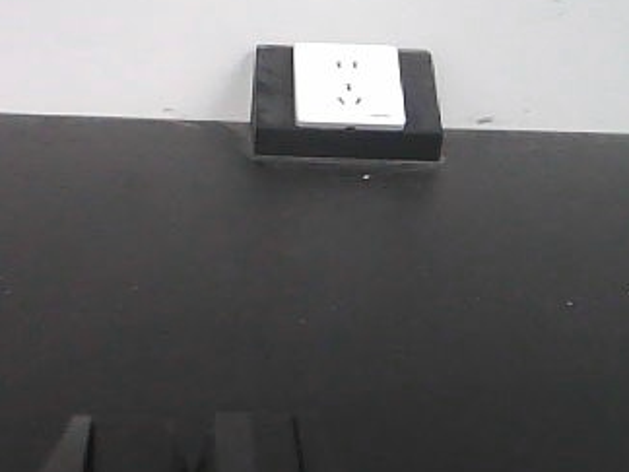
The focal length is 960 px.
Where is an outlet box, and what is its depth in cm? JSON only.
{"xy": [346, 86], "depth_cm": 76.2}
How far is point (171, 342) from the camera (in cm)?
48.8
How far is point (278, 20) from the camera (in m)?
0.80
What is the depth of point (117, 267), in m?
0.56
